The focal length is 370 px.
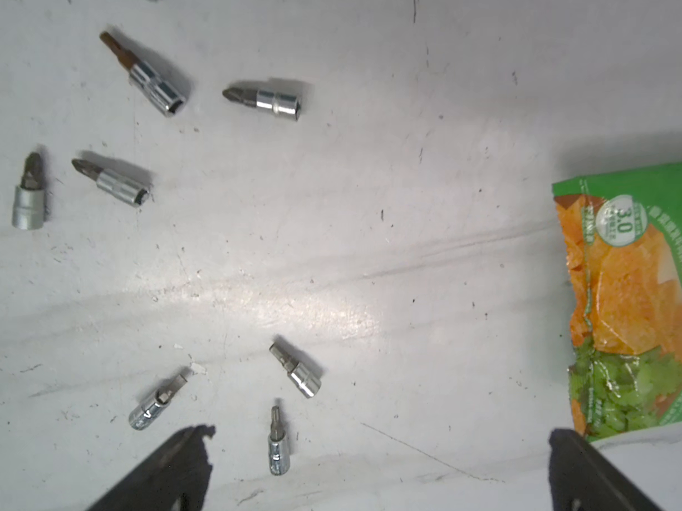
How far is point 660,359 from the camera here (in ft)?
0.511

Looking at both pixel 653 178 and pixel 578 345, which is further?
pixel 578 345

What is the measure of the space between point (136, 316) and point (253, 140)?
0.108 m

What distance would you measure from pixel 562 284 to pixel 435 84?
0.114 m

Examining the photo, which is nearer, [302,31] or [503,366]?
[302,31]

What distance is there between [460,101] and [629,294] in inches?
4.37

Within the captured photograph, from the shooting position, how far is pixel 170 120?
173 mm

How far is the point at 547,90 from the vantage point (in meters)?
0.153

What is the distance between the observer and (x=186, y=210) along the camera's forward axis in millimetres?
186

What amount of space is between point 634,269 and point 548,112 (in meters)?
0.076

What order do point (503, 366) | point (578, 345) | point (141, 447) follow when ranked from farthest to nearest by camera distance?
point (141, 447)
point (503, 366)
point (578, 345)

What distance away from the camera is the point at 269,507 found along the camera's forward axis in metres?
0.248

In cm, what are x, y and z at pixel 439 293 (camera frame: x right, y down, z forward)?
(5.2, 1.8, 19.0)

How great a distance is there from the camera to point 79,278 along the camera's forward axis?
203 mm

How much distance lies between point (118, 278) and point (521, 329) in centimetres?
20.9

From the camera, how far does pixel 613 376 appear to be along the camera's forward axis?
0.539ft

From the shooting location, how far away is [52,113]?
0.579 ft

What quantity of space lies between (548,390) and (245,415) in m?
0.173

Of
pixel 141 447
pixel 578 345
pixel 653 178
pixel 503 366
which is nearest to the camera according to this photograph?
pixel 653 178

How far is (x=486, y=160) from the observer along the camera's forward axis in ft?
0.543

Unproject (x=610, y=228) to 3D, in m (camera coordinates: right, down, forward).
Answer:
(0.116, -0.011, 0.148)

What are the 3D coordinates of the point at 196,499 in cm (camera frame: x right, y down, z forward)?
(-3.4, 5.5, 9.7)

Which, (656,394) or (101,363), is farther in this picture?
(101,363)
